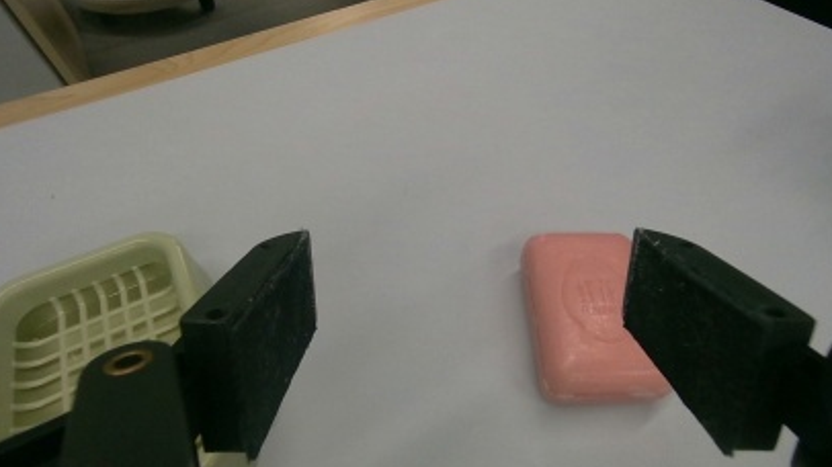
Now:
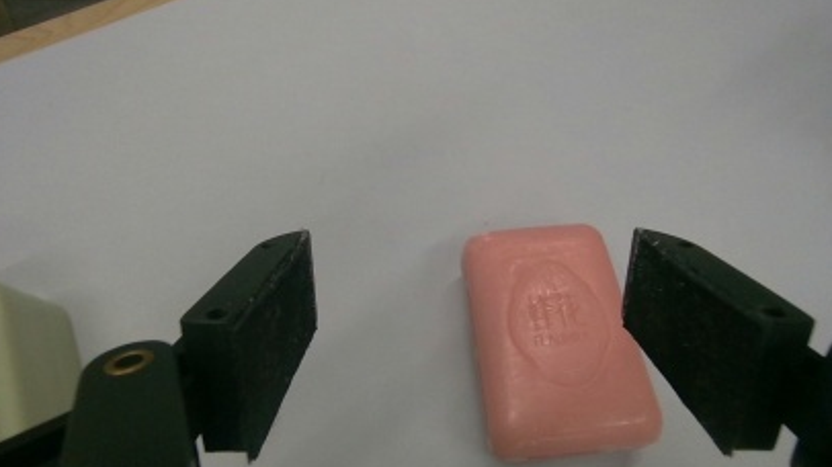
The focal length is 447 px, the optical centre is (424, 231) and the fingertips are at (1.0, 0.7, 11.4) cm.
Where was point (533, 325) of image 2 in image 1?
[581, 298]
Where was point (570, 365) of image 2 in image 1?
[609, 328]
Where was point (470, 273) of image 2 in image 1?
[530, 262]
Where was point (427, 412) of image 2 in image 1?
[491, 367]
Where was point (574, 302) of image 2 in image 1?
[611, 285]
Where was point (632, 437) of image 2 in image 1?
[655, 383]
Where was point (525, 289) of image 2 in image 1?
[575, 274]
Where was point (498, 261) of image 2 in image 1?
[554, 253]
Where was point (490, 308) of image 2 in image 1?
[548, 285]
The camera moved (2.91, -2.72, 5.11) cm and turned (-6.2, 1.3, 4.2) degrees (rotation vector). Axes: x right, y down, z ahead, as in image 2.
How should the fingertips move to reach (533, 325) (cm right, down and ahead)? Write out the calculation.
In image 1: (581, 298)
Lens distortion: small
With the camera's turn undone = (581, 298) rotated by (6.2, -1.3, -4.2) degrees = (571, 238)
Parallax in y = 238 − 325 = -87 px
Pixels from centre = 238 − 231 = 7 px
Depth = (focal length × move down − pixels from centre × move ahead) ÷ parallax = (447 × (-2.72) − 7 × 5.11) ÷ (-87) = (-1215.84 − 35.77) ÷ (-87) = -1251.61 ÷ (-87) = 14.4 cm
Right of the camera = (x − centre x) × depth ÷ focal length = (533 − 424) × 14.4 ÷ 447 = 3.5 cm
Down from the camera = (y − centre y) × depth ÷ focal length = (325 − 231) × 14.4 ÷ 447 = 3.0 cm
Offset = (right, down, depth) − fingertips = (3.5, 3.0, 14.4) − (1.0, 0.7, 11.4) = (2.5, 2.3, 3.0) cm
Would the fingertips close on that exact spot? no
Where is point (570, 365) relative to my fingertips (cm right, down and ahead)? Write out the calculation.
In image 1: (609, 328)
Lens distortion: small
With the camera's turn undone = (609, 328) rotated by (6.2, -1.3, -4.2) degrees = (599, 265)
Parallax in y = 265 − 365 = -100 px
Pixels from centre = 265 − 231 = 34 px
Depth = (focal length × move down − pixels from centre × move ahead) ÷ parallax = (447 × (-2.72) − 34 × 5.11) ÷ (-100) = (-1215.84 − 173.74) ÷ (-100) = -1389.58 ÷ (-100) = 13.9 cm
Right of the camera = (x − centre x) × depth ÷ focal length = (570 − 424) × 13.9 ÷ 447 = 4.5 cm
Down from the camera = (y − centre y) × depth ÷ focal length = (365 − 231) × 13.9 ÷ 447 = 4.2 cm
Offset = (right, down, depth) − fingertips = (4.5, 4.2, 13.9) − (1.0, 0.7, 11.4) = (3.5, 3.5, 2.5) cm
Would the fingertips close on that exact spot? no
